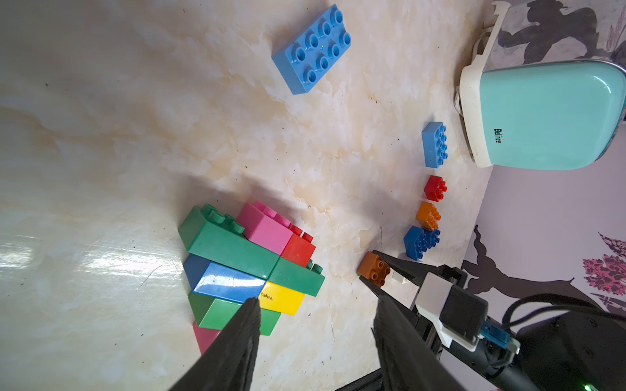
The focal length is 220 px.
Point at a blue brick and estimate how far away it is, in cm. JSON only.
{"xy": [307, 57], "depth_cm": 16.1}
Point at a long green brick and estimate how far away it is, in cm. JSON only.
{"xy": [209, 232], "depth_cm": 13.0}
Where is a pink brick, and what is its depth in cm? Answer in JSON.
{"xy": [266, 225], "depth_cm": 15.3}
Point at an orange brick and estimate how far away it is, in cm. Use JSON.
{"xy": [375, 269], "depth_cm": 28.8}
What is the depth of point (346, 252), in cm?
27.5
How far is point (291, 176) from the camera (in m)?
0.20
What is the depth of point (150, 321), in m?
0.15
